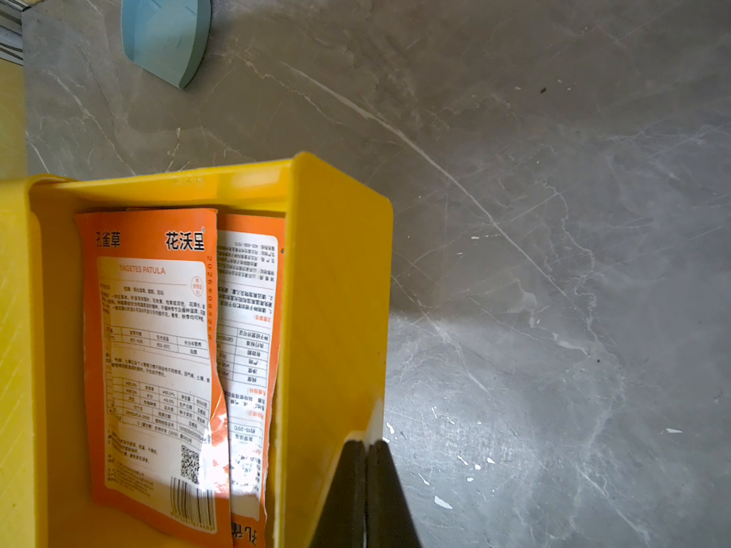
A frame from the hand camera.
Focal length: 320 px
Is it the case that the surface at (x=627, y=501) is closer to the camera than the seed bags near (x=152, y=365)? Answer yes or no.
no
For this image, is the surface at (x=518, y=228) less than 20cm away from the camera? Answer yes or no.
no
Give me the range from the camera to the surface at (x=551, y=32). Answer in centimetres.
24.8cm
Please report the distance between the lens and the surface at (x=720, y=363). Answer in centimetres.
21.9cm
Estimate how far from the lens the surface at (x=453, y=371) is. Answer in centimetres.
28.5cm
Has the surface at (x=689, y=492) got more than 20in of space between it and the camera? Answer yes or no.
no
